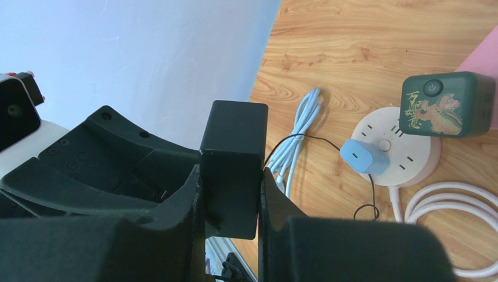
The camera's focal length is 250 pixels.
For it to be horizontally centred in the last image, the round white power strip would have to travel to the left.
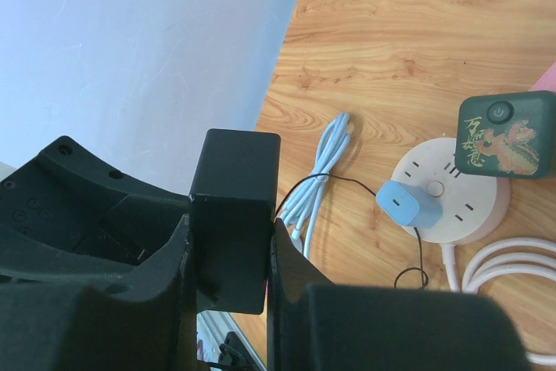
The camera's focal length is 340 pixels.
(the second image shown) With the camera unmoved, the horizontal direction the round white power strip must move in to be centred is left.
